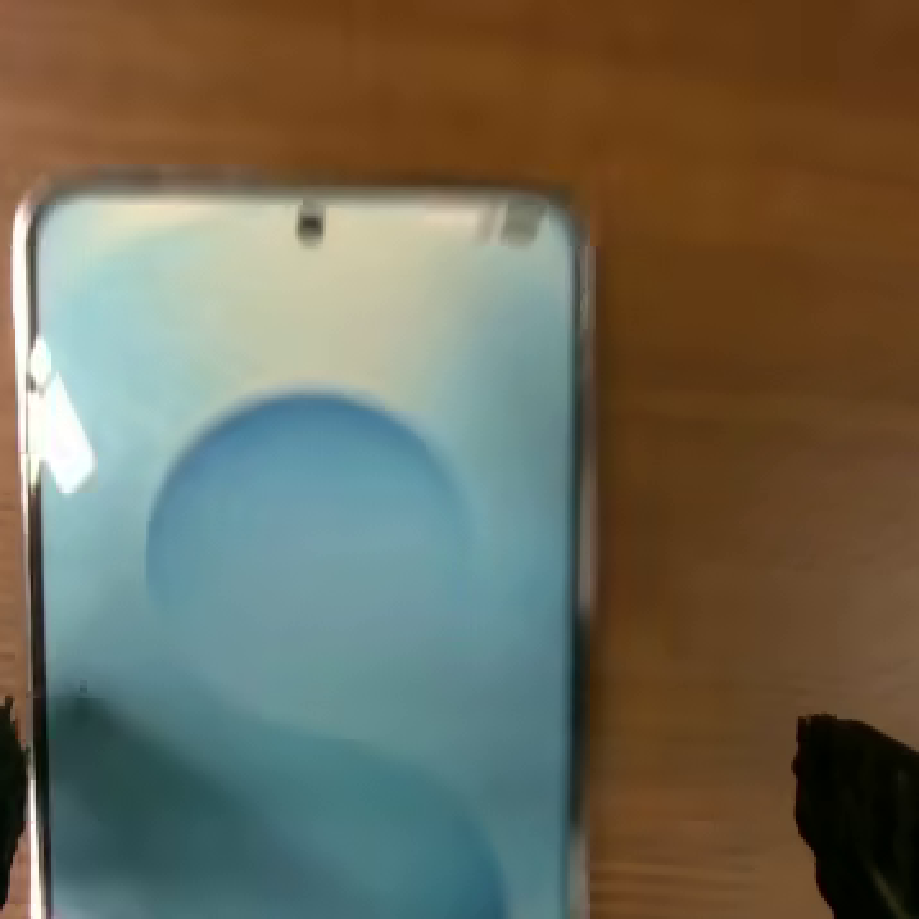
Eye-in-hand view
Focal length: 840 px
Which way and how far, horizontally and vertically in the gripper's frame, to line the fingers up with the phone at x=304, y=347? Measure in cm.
Left 1.5 cm and up 3.9 cm.
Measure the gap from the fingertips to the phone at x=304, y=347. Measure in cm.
About 5.1 cm.
